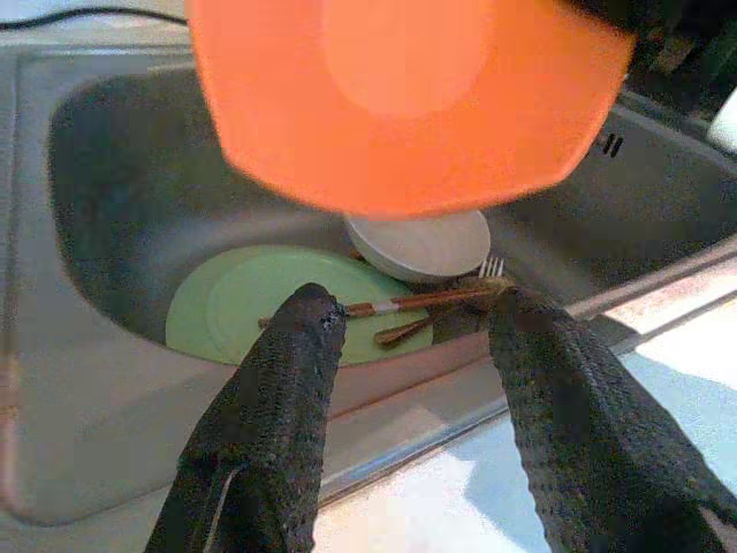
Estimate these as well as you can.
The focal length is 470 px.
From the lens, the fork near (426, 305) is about 17 in away.
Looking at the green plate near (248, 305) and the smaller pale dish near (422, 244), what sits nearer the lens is the green plate.
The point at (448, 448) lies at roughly 6 in from the camera.
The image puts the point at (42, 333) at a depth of 6 in.
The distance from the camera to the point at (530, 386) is 3 in.
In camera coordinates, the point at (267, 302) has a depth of 16 in.
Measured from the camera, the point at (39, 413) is 5 in away.
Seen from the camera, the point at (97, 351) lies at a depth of 6 in.
